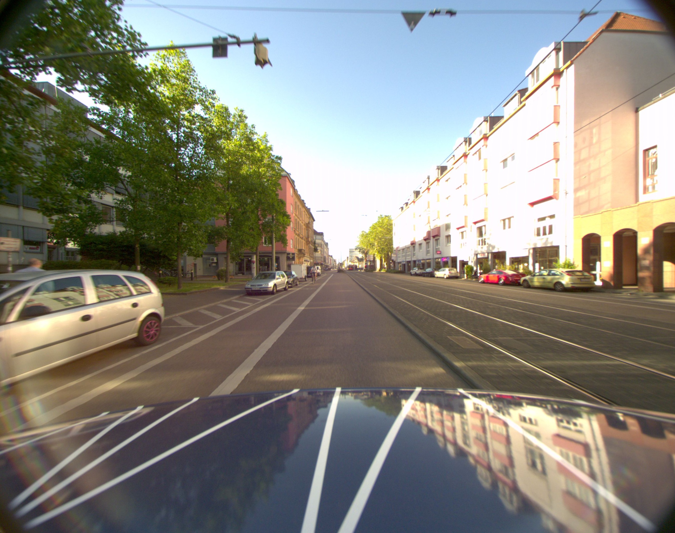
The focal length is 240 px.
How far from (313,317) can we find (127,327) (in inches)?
186

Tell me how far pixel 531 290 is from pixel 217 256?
38.8 m

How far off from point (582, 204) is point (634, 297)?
338 inches

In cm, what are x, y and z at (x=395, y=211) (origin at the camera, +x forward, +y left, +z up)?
(7058, -1702, 1728)

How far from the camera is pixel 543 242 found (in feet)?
62.8

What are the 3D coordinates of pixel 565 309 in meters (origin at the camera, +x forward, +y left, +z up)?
(7.45, -7.12, -1.26)

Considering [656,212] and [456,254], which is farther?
[456,254]

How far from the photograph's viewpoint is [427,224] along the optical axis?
4302 centimetres

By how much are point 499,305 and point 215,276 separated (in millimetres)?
31310

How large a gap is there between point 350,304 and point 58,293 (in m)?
7.34

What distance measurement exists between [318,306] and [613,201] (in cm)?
2204

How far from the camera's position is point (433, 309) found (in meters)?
7.51

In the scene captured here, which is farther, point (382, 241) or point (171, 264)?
point (382, 241)

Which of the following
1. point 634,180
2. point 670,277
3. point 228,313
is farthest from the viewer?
point 634,180

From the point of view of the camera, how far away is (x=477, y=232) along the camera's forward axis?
93.0ft

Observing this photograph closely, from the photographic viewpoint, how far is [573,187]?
1667 centimetres

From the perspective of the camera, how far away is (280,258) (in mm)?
43182

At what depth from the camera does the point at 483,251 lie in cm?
2722

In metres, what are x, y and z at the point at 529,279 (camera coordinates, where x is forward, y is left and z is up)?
(17.37, -13.98, -0.76)

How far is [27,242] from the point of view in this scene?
1845 centimetres

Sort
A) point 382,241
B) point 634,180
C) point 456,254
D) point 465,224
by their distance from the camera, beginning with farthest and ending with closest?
point 382,241
point 456,254
point 465,224
point 634,180

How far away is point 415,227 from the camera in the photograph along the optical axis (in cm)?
5100
